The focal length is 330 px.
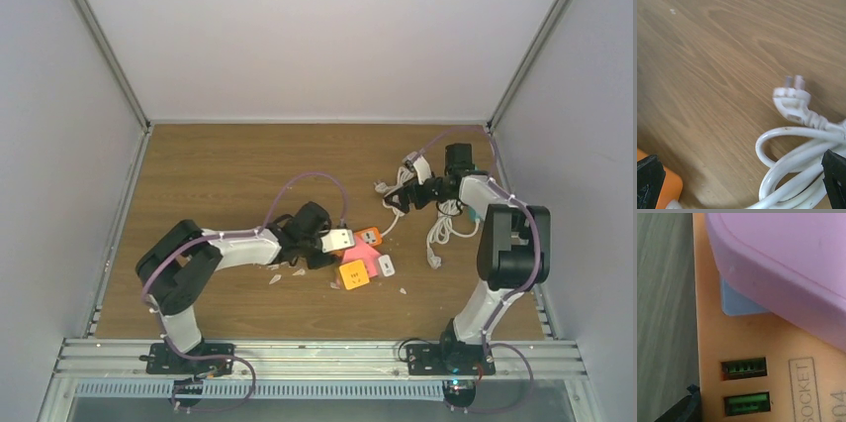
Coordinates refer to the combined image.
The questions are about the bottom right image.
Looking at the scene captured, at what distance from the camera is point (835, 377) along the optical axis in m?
0.089

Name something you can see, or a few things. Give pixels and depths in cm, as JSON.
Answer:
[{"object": "orange socket strip", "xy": [780, 336], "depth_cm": 9.4}]

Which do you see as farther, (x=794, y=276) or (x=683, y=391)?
(x=683, y=391)

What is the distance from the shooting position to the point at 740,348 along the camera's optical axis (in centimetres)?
9.5

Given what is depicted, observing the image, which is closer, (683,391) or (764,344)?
(764,344)

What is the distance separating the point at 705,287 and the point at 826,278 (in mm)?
42

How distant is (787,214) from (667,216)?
0.096m

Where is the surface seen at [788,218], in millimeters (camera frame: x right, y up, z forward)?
(11, 23, 74)

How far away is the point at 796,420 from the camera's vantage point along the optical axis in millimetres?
89

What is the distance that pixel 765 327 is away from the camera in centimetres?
9.5

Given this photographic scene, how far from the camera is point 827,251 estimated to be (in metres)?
0.072

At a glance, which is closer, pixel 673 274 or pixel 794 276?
pixel 794 276

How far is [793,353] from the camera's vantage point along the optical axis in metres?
0.092

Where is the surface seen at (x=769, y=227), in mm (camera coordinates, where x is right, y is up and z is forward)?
(6, 20, 74)

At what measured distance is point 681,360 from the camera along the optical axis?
14.3cm

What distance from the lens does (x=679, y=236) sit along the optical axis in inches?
6.01

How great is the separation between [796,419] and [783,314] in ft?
0.093
